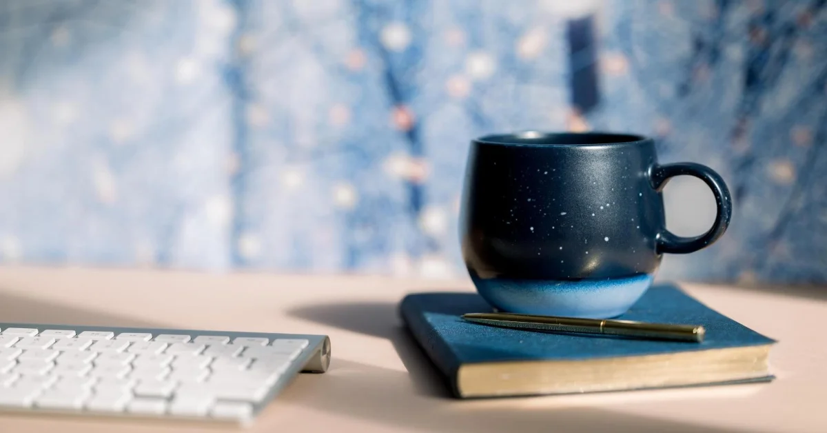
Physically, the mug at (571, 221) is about 12.8cm in length.
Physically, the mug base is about 8.0cm in length.
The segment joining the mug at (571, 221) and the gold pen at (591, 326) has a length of 5.0cm.
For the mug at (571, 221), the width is 8.6cm.
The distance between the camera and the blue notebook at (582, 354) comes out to 56.1cm.
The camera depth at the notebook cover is 57.4cm.
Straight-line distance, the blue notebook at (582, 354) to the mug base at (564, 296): 5.3cm.
